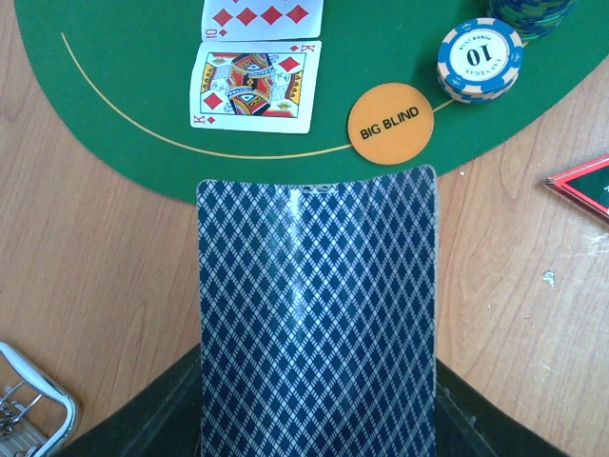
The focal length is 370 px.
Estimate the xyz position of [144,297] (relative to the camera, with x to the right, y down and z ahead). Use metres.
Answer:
(-0.108, 0.047, 0.254)

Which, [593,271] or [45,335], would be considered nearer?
[593,271]

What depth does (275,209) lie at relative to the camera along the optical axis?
0.081 metres

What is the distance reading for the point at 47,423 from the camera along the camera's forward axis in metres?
0.264

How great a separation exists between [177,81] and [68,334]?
0.198 meters

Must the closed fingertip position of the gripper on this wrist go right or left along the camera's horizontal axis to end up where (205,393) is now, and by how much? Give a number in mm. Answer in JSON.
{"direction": "left", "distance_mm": 22}

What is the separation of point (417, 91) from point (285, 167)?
0.089 meters

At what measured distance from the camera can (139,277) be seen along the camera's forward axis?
25.6cm

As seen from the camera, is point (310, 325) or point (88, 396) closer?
point (310, 325)

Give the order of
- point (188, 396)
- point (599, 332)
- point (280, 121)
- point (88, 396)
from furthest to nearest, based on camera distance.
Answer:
point (88, 396)
point (280, 121)
point (599, 332)
point (188, 396)

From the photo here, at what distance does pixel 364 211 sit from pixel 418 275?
1.7 cm

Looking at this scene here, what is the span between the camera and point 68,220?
27.6cm

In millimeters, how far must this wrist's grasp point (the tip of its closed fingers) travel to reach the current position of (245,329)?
24

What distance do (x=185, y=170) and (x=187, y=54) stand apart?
0.083 metres

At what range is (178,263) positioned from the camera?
249 mm

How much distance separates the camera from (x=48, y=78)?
0.291 m

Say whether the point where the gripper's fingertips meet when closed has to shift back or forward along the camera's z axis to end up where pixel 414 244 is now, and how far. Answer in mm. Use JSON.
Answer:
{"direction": "back", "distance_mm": 22}

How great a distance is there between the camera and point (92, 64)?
281mm

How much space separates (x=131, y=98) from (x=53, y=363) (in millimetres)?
201

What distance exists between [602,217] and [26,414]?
1.277 ft

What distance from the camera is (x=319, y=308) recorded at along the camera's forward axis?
3.24 inches

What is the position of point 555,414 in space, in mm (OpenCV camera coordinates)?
(129, 94, 187)

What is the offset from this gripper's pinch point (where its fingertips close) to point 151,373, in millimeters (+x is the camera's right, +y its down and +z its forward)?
(-101, 62, 152)

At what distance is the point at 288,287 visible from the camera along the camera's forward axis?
82 mm

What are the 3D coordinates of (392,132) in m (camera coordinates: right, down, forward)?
(0.053, -0.056, 0.215)

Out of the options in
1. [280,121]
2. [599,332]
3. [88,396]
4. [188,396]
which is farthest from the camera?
[88,396]

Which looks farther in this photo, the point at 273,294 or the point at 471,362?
the point at 471,362
